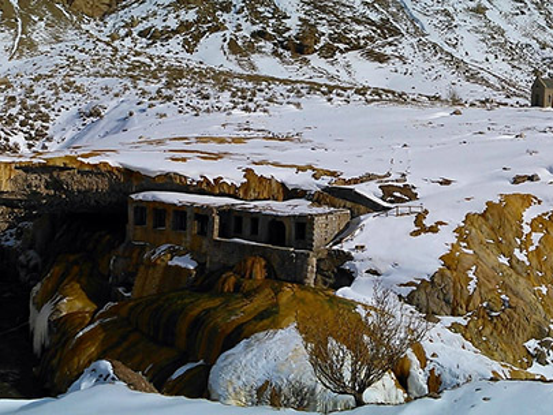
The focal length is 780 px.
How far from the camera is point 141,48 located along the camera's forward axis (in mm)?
74169

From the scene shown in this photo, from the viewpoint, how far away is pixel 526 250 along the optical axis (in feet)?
58.9

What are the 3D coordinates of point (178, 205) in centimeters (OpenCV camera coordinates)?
(-217, -5, 1973)

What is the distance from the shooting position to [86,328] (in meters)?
18.2

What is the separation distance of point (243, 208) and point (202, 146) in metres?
10.1

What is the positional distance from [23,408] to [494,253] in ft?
39.1

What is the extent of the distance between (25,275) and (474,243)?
12592 mm

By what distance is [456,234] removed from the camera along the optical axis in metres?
18.0

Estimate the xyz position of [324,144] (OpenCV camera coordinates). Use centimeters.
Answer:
(192, -248, 3093)

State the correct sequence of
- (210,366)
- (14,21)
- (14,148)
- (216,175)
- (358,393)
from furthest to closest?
1. (14,21)
2. (14,148)
3. (216,175)
4. (210,366)
5. (358,393)

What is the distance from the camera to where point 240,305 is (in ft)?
53.3

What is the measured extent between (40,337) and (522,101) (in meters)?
45.6

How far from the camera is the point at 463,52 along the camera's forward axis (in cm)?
7609

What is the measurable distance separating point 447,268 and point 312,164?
8438 millimetres

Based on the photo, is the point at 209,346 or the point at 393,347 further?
the point at 209,346

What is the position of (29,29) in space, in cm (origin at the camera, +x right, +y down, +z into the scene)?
(-2063, -1566, 7670)

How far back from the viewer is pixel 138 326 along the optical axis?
17.5 meters

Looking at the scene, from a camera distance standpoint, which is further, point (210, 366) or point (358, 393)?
point (210, 366)

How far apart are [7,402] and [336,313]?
7613mm

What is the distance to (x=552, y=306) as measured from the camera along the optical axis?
16417 mm

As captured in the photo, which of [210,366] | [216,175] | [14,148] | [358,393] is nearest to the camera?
[358,393]

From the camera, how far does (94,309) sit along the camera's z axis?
1968 centimetres

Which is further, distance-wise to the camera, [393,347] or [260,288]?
[260,288]
